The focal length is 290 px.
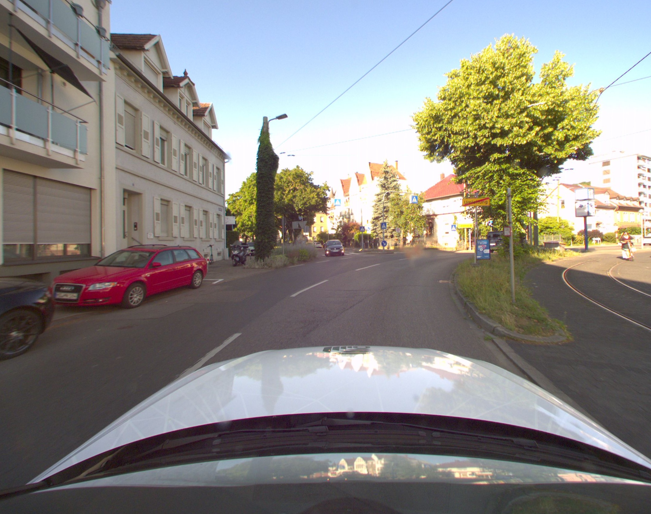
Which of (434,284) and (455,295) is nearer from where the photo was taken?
(455,295)

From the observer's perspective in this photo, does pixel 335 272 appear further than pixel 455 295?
Yes

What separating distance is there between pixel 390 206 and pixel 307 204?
11681 millimetres

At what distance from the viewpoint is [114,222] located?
11.5 meters

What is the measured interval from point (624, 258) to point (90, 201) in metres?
28.8

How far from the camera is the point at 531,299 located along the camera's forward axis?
6474mm

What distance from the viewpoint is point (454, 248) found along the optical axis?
111ft

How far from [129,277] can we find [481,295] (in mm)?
8052

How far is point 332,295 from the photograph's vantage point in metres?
7.43

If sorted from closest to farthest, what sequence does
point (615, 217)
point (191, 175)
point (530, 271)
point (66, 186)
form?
point (66, 186)
point (530, 271)
point (191, 175)
point (615, 217)

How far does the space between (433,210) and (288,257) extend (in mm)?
30901

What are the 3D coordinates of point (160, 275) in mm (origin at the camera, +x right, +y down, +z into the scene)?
(-4555, 479, 8415)

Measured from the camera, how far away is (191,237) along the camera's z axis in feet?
59.2

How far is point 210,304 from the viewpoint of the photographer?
686 cm

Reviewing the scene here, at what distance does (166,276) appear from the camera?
8.64 metres

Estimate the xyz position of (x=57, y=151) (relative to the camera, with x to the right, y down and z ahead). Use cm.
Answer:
(-707, -277, 794)

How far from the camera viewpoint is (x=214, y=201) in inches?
865

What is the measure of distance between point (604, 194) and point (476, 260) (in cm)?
6686

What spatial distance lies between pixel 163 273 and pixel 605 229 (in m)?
75.8

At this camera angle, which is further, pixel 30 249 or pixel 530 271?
pixel 530 271

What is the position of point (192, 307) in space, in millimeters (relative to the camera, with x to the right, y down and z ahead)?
(-2940, 1090, 6767)

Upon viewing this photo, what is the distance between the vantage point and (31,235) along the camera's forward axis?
8.56 m

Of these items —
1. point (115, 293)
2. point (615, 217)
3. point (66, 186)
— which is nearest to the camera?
point (115, 293)
